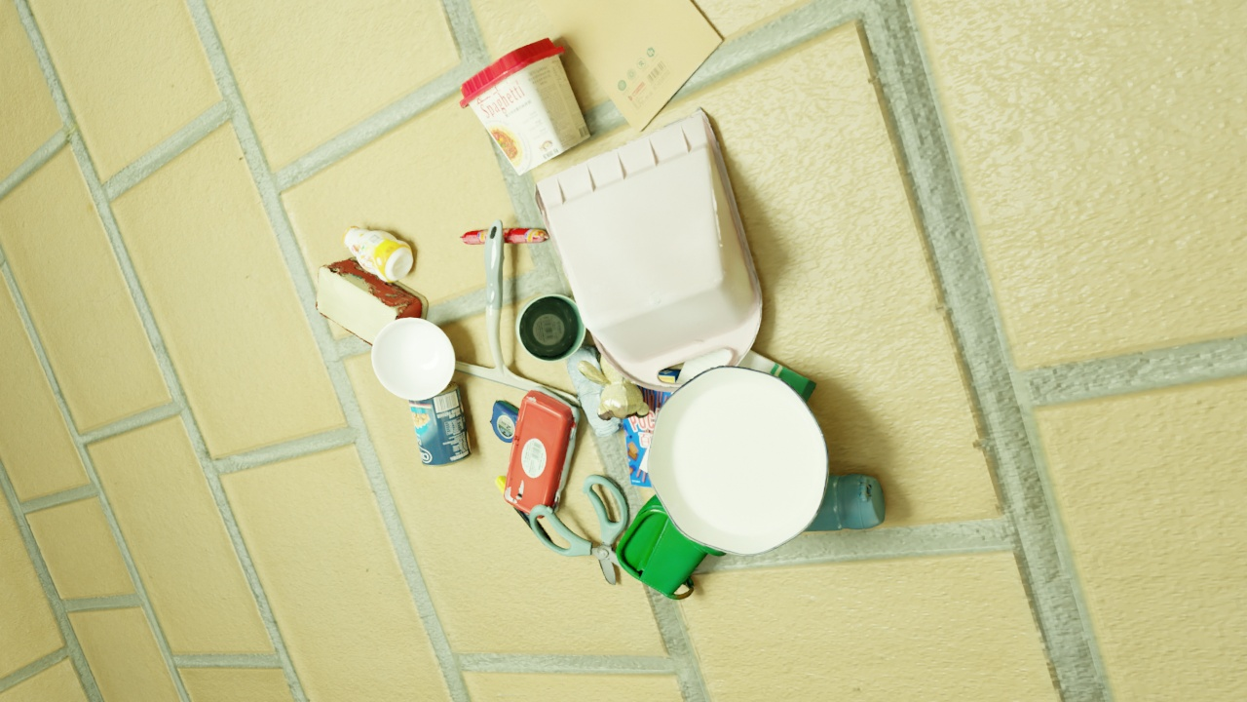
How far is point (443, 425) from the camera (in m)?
1.278
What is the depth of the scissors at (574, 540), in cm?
123.9
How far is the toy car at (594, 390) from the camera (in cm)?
116.5
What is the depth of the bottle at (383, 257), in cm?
129.7
